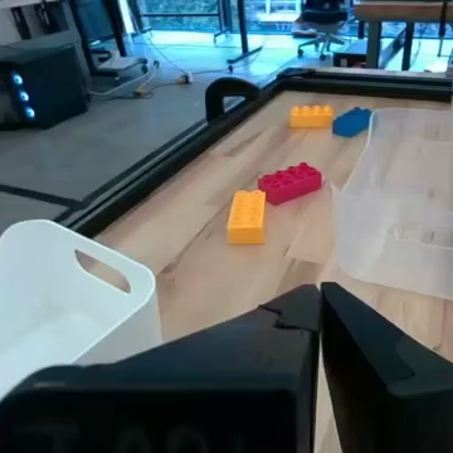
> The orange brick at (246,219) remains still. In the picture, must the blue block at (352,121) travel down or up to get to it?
down
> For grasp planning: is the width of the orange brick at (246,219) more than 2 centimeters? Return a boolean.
True
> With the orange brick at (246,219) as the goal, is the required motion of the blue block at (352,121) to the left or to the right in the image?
left
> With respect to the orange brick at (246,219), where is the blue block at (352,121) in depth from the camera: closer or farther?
farther
